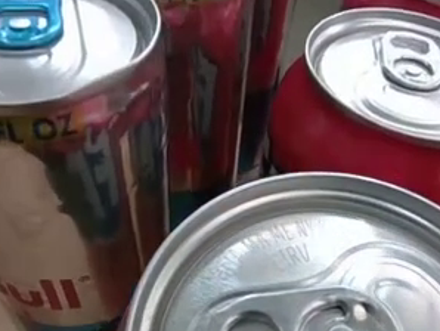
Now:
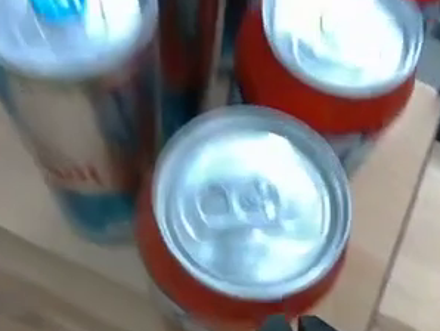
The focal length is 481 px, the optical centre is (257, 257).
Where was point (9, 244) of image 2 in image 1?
out of view
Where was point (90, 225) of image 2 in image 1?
out of view
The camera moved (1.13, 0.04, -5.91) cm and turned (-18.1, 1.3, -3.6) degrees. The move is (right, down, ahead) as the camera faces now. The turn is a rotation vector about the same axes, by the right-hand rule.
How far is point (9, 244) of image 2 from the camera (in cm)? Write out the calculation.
Match in image 1: out of view, so can't triangulate
Estimated depth ≈ 28.0 cm
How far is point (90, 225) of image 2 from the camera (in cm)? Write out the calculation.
Match in image 1: out of view, so can't triangulate
Estimated depth ≈ 21.9 cm
